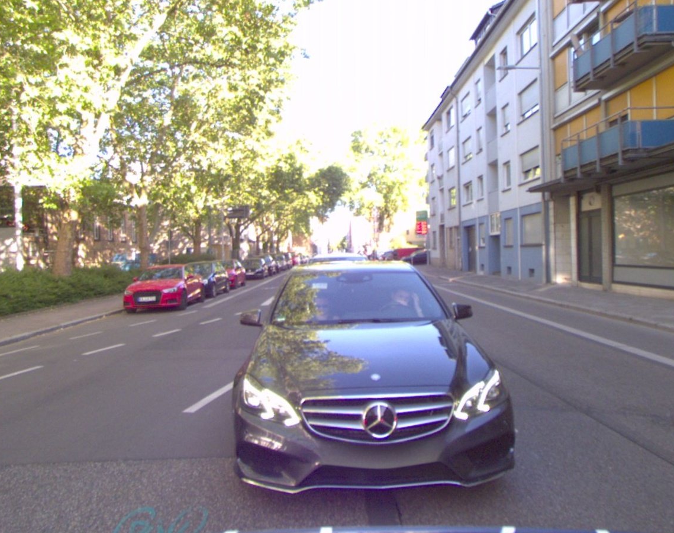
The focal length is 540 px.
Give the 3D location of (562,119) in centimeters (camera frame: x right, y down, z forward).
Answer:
(846, -553, 2035)

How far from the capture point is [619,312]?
43.4 feet

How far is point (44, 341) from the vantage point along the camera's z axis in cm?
1200

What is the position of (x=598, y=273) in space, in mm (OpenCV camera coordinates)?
(8594, 215, 17942)

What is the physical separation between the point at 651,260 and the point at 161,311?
15.5 m

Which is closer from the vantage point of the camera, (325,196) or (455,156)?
(455,156)

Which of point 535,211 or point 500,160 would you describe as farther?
point 500,160

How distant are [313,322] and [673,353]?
20.3 ft

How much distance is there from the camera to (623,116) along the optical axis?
13.4 m

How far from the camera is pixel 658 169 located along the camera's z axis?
14.3 metres

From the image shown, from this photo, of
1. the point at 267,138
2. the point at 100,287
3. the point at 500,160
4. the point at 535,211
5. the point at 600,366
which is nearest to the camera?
the point at 600,366

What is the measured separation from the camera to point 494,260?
30270 mm

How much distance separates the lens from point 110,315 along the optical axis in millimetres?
16027

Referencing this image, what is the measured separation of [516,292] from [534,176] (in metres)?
6.29

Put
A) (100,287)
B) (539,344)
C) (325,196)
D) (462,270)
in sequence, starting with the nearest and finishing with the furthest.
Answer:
(539,344)
(100,287)
(462,270)
(325,196)

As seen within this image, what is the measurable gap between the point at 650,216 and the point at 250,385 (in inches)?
671

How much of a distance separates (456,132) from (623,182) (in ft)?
73.5

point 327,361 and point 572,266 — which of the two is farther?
point 572,266

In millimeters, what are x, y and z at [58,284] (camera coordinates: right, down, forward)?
(-9305, 590, 17792)

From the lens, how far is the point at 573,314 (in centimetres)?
1421

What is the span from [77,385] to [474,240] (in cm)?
3035

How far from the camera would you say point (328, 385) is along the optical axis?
3336 mm

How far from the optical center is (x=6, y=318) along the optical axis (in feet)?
46.4
